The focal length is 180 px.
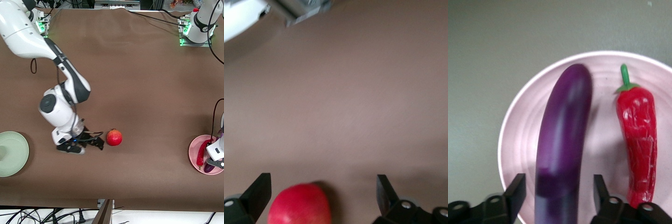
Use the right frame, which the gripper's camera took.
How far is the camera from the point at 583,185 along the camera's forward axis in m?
0.183

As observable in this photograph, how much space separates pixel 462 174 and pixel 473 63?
13.4 centimetres

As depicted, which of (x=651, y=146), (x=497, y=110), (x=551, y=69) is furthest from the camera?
(x=497, y=110)

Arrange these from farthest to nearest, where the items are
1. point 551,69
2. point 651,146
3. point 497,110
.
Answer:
point 497,110
point 551,69
point 651,146

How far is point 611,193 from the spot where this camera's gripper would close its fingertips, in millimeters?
56

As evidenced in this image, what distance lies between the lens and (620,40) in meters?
0.164

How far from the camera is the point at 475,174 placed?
8.70 inches

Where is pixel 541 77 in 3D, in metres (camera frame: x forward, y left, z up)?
(0.160, 0.016, 0.030)

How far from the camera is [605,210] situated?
99 millimetres

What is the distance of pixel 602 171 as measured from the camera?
0.176 m

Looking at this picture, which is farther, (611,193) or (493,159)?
(493,159)

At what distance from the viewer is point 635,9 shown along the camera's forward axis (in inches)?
6.21

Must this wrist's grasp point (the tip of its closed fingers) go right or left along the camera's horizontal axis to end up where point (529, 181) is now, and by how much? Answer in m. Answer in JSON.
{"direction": "left", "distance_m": 0.032}

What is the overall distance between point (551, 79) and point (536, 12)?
0.073 metres

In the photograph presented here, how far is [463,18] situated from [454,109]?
101 mm

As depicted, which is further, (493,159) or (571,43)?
(493,159)

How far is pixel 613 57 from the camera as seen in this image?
0.142 metres

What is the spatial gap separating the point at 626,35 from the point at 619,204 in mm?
140

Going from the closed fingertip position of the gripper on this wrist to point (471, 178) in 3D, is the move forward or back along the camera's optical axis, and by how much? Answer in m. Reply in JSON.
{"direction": "forward", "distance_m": 0.059}

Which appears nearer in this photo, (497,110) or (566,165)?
(566,165)

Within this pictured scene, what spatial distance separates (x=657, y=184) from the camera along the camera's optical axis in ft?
0.533

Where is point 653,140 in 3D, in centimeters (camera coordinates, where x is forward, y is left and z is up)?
(13.4, -7.2, -2.2)

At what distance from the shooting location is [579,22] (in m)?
0.172

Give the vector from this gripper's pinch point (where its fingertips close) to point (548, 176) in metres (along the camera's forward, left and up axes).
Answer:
(-0.025, 0.009, 0.015)

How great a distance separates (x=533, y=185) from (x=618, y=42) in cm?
16.5

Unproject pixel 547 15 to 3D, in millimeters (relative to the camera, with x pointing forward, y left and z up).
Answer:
(179, 12, 95)

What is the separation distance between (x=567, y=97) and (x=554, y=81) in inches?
1.29
